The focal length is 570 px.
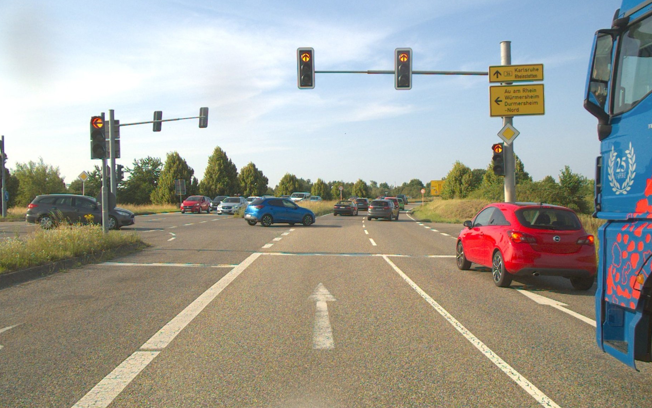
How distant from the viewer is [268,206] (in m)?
29.8

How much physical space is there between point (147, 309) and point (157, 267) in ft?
15.9

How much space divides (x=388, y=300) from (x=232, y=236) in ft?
46.2

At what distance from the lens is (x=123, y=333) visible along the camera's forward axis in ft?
21.0

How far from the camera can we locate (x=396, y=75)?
844 inches

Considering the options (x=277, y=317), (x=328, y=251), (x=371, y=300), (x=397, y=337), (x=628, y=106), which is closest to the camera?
(x=628, y=106)

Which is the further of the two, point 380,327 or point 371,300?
point 371,300

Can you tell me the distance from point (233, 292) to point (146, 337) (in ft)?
10.4

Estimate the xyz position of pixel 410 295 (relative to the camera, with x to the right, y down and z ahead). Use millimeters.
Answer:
(1374, 1409, 9298)

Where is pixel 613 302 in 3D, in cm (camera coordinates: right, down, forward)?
(246, 80, 490)

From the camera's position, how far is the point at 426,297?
8.98m

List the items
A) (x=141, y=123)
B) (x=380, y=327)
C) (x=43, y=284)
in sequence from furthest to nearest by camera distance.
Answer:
1. (x=141, y=123)
2. (x=43, y=284)
3. (x=380, y=327)

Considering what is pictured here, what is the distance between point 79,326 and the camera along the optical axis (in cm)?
680

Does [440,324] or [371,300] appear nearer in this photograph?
[440,324]

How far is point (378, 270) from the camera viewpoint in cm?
1245

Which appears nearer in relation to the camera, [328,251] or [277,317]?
[277,317]

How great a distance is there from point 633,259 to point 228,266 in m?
9.54

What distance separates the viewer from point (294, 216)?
101ft

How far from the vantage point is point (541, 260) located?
32.1ft

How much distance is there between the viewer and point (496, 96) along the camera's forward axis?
21236 mm

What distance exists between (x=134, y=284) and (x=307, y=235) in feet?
44.6

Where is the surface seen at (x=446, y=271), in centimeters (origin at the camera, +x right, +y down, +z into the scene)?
(264, 141, 1257)

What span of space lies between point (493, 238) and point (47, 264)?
8.81 meters
